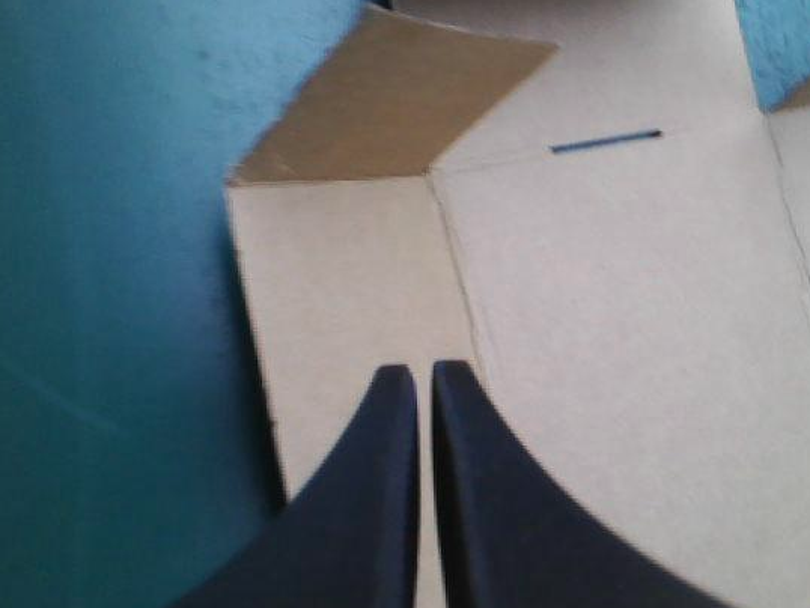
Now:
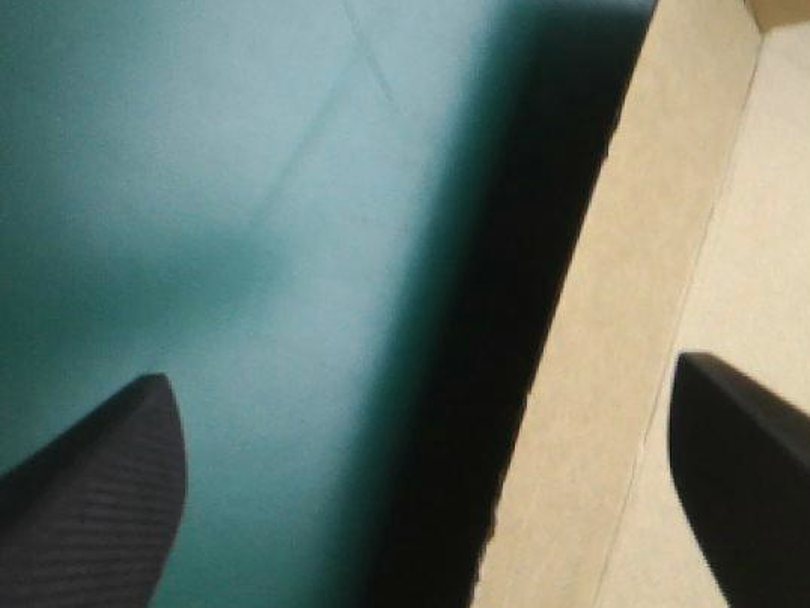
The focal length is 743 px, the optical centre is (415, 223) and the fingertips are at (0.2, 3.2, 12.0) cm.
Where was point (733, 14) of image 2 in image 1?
[362, 198]
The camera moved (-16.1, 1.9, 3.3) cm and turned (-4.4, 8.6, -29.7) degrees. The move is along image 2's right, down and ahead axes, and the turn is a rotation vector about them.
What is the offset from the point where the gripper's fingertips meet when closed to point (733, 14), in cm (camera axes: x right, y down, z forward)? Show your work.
Match in image 1: (362, 198)
Lens distortion: small
Corrected for the turn = (362, 198) rotated by (4.4, -8.6, 29.7) degrees = (287, 89)
Disparity in x = 287 - 733 = -446 px
Pixels from centre = 287 - 415 = -128 px
Depth = (focal length * move right - pixels from centre * move ahead) / disparity = (743 * (-16.1) - (-128) * 3.3) / (-446) = (-11962.3 - (-422.4)) / (-446) = -11539.9 / (-446) = 25.9 cm
Right of the camera = (x - centre x) * depth / focal length = (733 - 415) * 25.9 / 743 = 11.1 cm
Down from the camera = (y - centre y) * depth / focal length = (14 - 223) * 25.9 / 743 = -7.3 cm
Offset = (right, down, depth) - fingertips = (11.1, -7.3, 25.9) - (0.2, 3.2, 12.0) = (10.9, -10.5, 13.9) cm
Between the fingers? no
